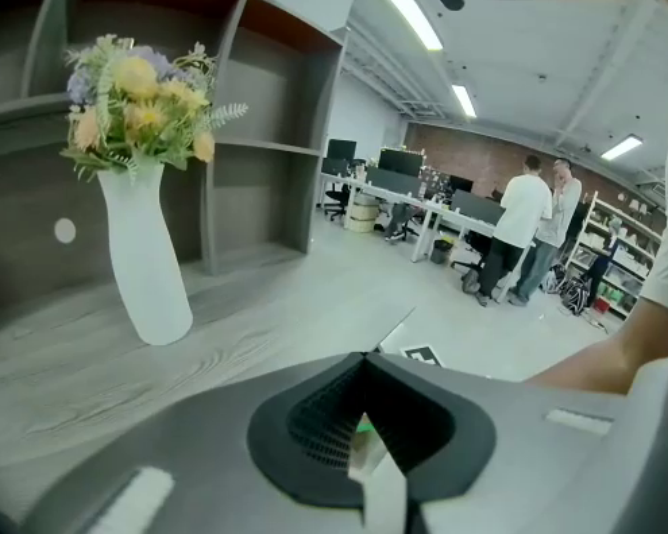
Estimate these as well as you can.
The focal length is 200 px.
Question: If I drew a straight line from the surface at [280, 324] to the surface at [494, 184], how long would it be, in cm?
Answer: 500.5 cm.

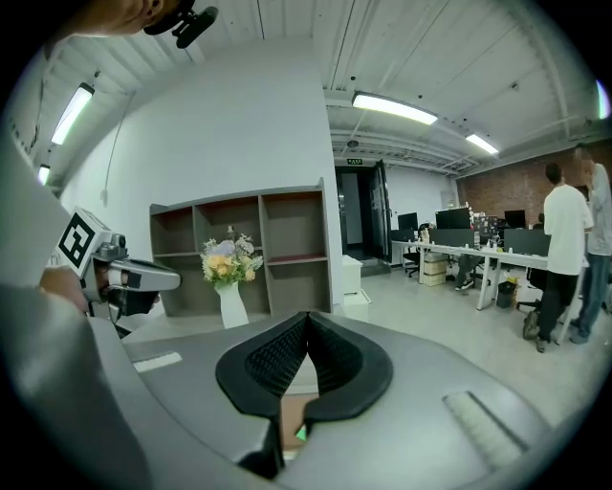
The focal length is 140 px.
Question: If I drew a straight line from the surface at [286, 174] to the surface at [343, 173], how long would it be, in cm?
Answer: 336.5 cm.

